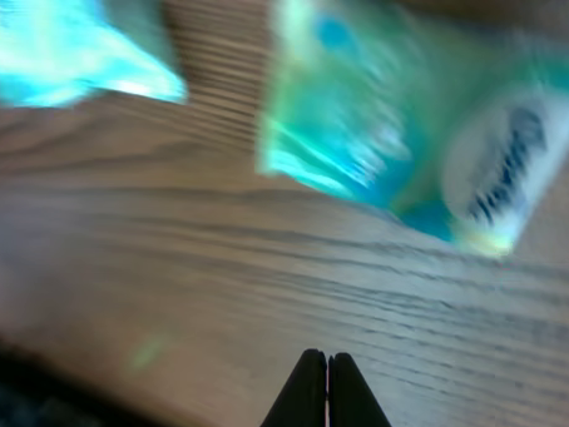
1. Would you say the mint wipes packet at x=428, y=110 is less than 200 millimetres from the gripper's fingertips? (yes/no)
Yes
